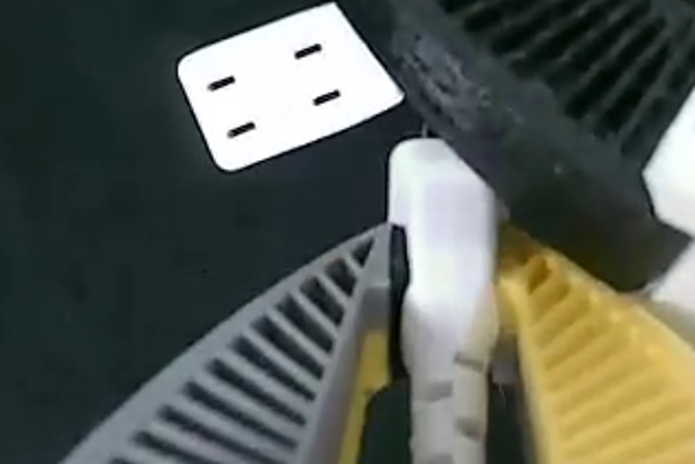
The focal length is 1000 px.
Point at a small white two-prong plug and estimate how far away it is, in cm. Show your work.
Position in the image: (445, 355)
Opposite edges: (401, 335), (495, 335)
Size in pixels = 495 - 401 = 94 px
Physical size ≈ 1.1 cm
Depth = focal length * physical size / size in pixels = 1000 * 1.1 / 94 = 11.7 cm
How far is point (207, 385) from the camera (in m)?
0.097
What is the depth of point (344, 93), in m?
0.272
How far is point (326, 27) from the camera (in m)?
0.273
